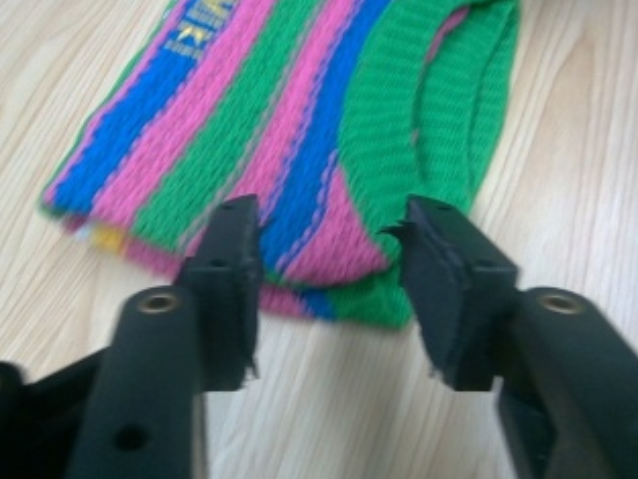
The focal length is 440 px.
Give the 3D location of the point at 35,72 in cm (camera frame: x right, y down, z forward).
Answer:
(-13.7, -8.1, 20.6)

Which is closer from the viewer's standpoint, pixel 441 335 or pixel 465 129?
pixel 441 335

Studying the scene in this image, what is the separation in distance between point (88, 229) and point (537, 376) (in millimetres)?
147

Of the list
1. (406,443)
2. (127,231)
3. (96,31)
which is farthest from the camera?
(96,31)

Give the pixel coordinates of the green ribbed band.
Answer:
[439,117]

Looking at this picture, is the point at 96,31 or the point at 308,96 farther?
the point at 96,31

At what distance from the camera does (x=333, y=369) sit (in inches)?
4.96

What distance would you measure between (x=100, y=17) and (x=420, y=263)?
0.701 ft

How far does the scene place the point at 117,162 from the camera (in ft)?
0.492

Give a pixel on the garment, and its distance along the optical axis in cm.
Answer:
(276, 125), 14.9 cm

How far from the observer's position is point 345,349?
12.8 cm

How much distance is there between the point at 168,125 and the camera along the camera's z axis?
154 millimetres

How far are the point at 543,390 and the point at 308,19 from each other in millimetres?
149

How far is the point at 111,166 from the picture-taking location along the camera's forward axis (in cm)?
15.0

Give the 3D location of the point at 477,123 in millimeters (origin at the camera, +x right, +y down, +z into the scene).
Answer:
(53, -39, 151)

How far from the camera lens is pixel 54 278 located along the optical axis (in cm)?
15.5

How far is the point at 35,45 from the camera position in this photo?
0.702 ft

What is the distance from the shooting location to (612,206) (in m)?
0.135

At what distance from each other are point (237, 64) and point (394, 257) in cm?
9.5
